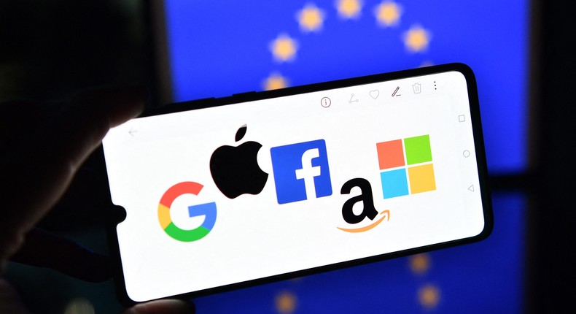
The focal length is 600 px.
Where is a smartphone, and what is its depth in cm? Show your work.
Location: (295, 180)
Edge pixels: (114, 224), (482, 145)
Apparent size = sqrt((482 - 114)^2 + (224 - 145)^2) = 376 px
True size: about 15.6 cm
Depth = focal length * true size / apparent size = 600 * 15.6 / 376 = 24.9 cm
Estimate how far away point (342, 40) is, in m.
0.26
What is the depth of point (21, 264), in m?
0.25
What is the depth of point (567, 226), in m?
0.28
